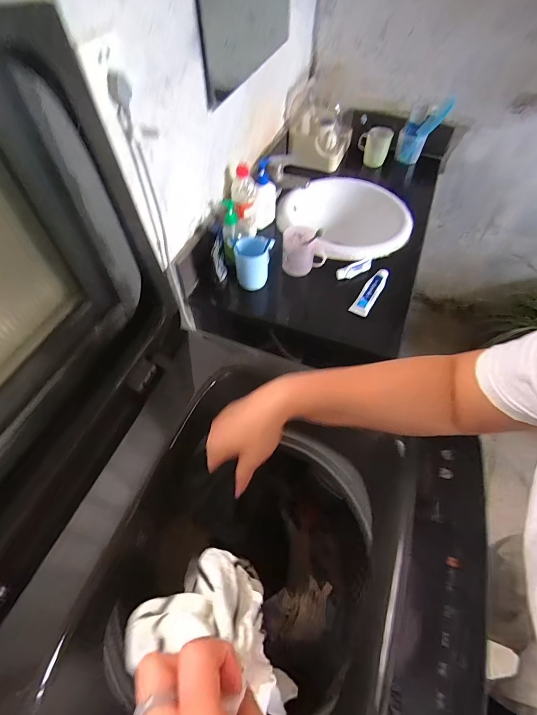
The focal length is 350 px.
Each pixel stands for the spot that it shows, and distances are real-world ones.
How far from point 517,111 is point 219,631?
5.297 feet

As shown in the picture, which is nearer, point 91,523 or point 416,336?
point 91,523

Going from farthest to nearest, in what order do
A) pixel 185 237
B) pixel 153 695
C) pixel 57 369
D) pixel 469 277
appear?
pixel 469 277, pixel 185 237, pixel 57 369, pixel 153 695

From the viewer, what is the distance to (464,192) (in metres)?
1.38

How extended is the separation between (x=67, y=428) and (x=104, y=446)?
9.17 inches

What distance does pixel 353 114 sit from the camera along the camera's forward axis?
4.292 feet

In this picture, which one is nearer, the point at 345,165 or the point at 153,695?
the point at 153,695

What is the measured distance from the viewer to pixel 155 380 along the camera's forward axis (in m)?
0.54

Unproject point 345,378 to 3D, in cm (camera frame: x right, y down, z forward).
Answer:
(8.3, 2.3, 38.5)

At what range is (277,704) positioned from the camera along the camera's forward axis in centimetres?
37.2

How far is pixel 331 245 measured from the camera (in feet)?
3.24

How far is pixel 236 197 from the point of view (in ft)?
3.16

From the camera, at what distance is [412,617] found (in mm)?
450

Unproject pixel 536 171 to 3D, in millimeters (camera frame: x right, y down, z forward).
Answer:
(949, -661, 1254)

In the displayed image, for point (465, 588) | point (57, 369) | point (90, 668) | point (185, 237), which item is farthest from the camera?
point (185, 237)

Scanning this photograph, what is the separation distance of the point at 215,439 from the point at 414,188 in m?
1.43

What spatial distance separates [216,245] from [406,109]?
38.93 inches

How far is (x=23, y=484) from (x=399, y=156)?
1.49 m

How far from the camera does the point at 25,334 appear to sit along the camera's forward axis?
628mm

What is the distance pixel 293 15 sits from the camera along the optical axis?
1.14 metres

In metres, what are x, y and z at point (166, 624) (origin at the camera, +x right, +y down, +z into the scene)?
(-0.071, 0.186, 0.246)

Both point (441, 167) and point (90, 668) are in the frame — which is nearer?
point (90, 668)

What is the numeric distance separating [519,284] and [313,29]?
1.30 metres
